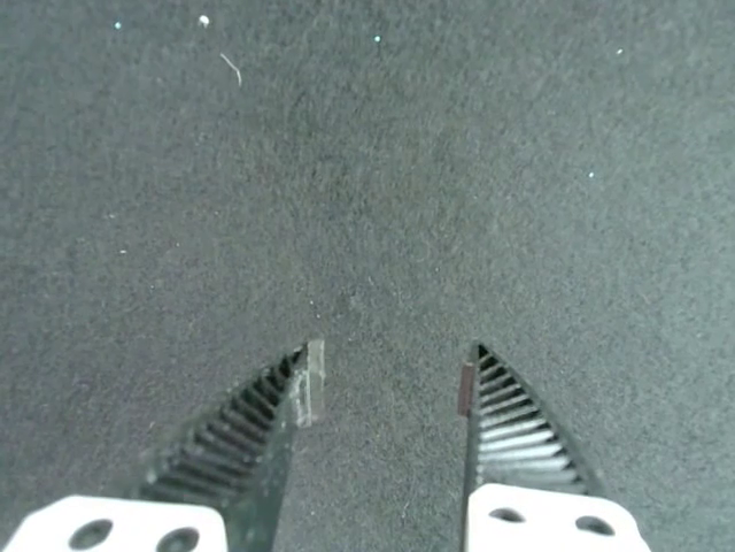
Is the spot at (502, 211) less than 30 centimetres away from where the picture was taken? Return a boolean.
True
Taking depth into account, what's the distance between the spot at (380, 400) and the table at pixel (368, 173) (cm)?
Just about 9.0 centimetres.
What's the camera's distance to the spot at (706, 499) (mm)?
Its depth is about 191 millimetres.
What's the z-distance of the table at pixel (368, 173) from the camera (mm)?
Approximately 204 millimetres.
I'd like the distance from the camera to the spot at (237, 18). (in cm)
Looks like 20.0 centimetres.
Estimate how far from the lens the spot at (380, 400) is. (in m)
Estimated at 0.209 metres.
